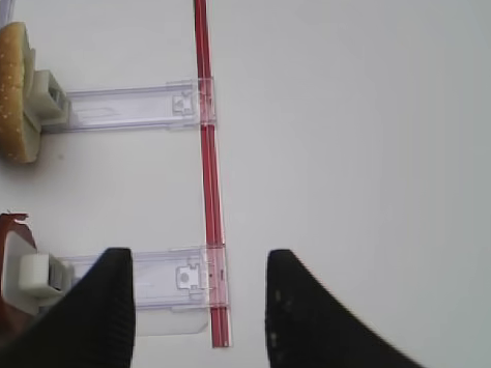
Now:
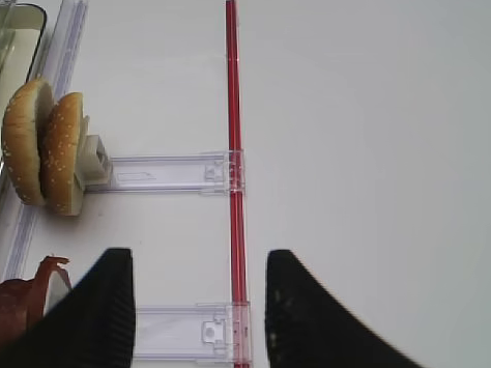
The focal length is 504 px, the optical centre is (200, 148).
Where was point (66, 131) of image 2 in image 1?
[8, 71]
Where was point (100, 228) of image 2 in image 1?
[62, 172]
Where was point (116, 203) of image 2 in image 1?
[77, 144]
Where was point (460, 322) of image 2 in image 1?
[440, 252]
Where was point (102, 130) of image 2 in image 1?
[51, 62]
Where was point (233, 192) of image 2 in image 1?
[204, 125]
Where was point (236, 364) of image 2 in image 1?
[213, 308]
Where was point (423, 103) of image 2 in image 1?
[408, 13]
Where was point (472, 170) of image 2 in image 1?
[458, 88]
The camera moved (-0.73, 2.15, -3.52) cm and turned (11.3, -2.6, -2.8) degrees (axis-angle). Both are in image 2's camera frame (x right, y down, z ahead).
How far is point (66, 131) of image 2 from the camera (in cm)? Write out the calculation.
In image 1: (8, 71)
Lens distortion: small
With the camera's turn undone = (8, 71) rotated by (-11.3, 2.6, 2.8) degrees = (37, 163)
Parallax in y = 163 - 131 = 32 px
Pixels from centre = 163 - 148 = 15 px
Depth = (focal length · move down - pixels from centre · move ahead) / parallax = (504 · 2.15 - 15 · (-3.52)) / 32 = (1083.6 - (-52.8)) / 32 = 1136.4 / 32 = 35.5 cm
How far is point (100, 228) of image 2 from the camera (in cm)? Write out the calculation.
In image 1: (62, 172)
Lens distortion: small
With the camera's turn undone = (62, 172) rotated by (-11.3, 2.6, 2.8) degrees = (79, 267)
Parallax in y = 267 - 228 = 39 px
Pixels from centre = 267 - 148 = 119 px
Depth = (focal length · move down - pixels from centre · move ahead) / parallax = (504 · 2.15 - 119 · (-3.52)) / 39 = (1083.6 - (-418.88)) / 39 = 1502.48 / 39 = 38.5 cm
